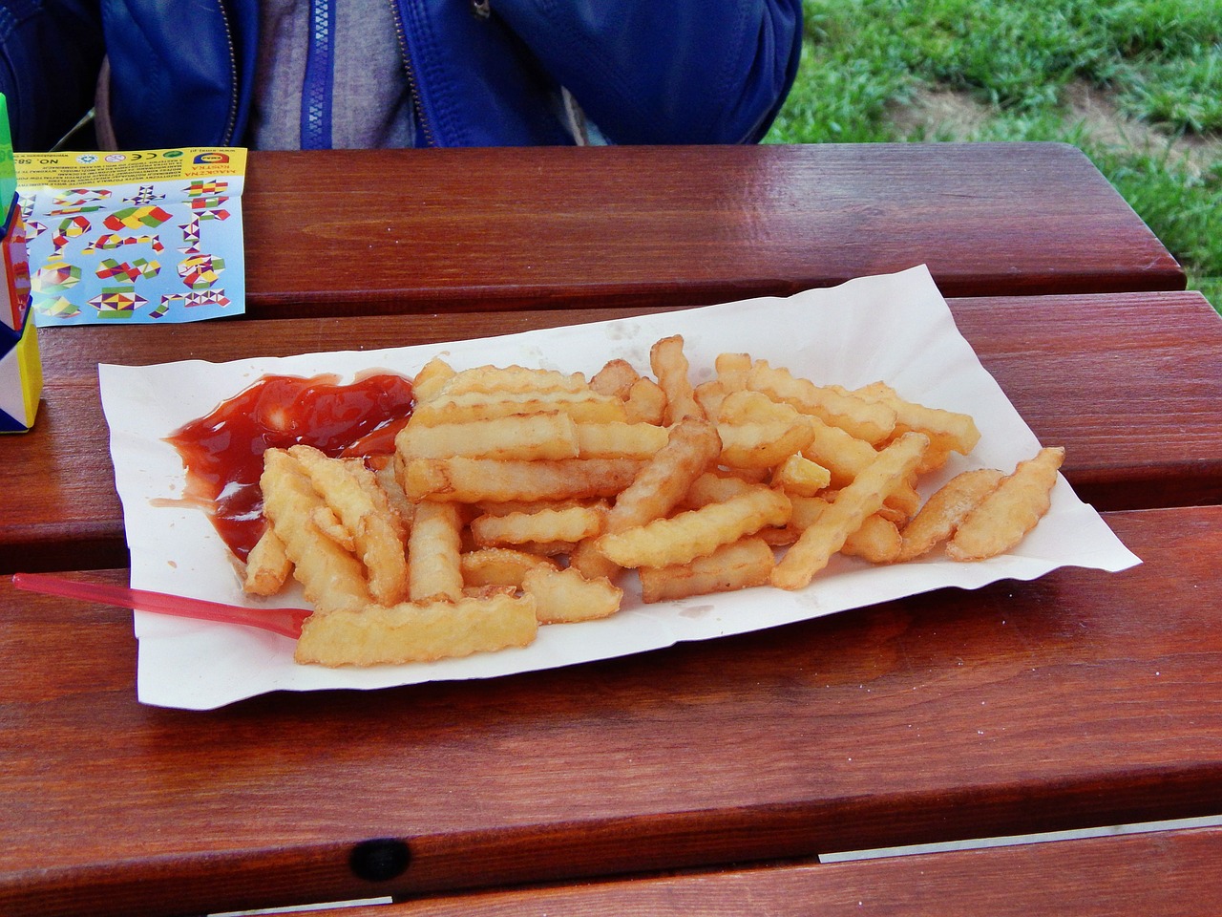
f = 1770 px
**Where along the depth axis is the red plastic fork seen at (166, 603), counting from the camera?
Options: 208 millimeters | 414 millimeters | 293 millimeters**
414 millimeters

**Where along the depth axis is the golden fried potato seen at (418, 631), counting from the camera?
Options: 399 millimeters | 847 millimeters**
399 millimeters

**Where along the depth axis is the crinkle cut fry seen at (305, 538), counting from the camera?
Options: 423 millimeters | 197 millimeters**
423 millimeters

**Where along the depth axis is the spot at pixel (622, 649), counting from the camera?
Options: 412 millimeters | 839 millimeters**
412 millimeters

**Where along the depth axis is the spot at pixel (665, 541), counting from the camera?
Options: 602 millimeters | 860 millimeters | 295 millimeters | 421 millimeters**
421 millimeters

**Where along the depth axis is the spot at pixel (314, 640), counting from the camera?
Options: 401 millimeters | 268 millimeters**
401 millimeters

